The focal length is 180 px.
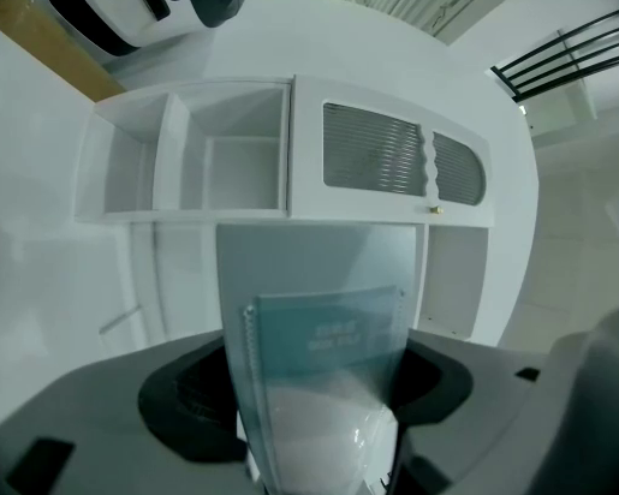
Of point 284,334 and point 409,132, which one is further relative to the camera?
point 409,132

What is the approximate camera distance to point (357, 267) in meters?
0.075

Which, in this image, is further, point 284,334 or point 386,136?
point 386,136

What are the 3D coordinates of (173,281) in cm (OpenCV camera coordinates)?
(-44.2, 11.7, 50.9)

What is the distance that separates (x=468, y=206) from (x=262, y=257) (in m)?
0.576

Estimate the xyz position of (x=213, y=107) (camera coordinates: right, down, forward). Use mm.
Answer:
(-226, -325, 325)

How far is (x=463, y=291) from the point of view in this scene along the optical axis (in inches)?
21.54

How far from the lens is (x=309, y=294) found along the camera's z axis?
0.072 meters

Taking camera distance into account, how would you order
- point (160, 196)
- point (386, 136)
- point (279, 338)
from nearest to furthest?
point (279, 338) → point (160, 196) → point (386, 136)

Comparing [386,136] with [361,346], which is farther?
[386,136]

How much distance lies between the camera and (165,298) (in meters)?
0.494

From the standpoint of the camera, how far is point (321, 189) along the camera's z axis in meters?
0.314

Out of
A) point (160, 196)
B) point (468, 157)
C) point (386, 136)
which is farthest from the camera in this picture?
point (468, 157)

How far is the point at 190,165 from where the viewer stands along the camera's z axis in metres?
0.397

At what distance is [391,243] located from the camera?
7.7 cm

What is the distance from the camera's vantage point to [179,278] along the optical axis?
20.27 inches

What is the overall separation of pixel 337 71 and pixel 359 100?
43.0cm

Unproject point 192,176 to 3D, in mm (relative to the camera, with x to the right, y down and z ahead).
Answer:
(-322, -194, 426)

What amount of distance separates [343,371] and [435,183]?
46.2cm

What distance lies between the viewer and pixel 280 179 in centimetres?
31.4

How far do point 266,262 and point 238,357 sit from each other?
43 millimetres

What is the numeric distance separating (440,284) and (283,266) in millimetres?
815

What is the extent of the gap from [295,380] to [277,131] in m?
0.578
